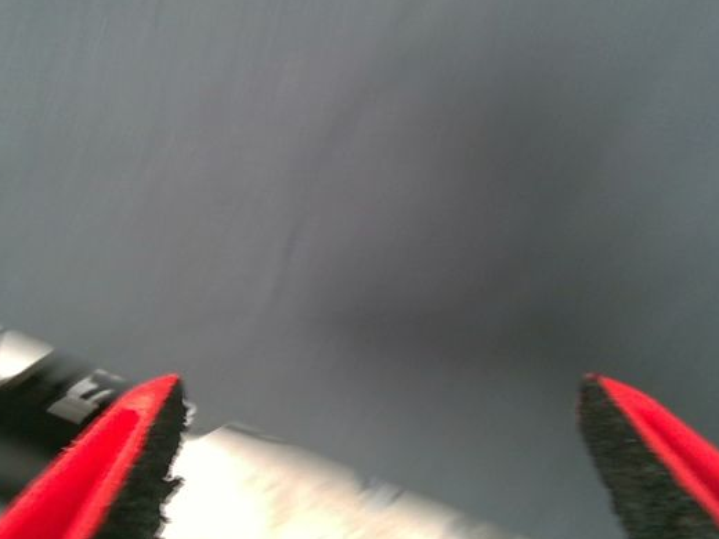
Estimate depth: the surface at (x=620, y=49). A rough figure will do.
It's about 0.16 m away.
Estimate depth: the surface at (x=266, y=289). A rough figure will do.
It's about 0.20 m away.
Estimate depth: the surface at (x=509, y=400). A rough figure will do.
It's about 0.22 m away.
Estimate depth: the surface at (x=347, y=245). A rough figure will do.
It's about 0.19 m away.
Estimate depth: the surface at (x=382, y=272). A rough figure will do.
It's about 0.20 m away.
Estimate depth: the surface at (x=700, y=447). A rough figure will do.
It's about 0.08 m away.
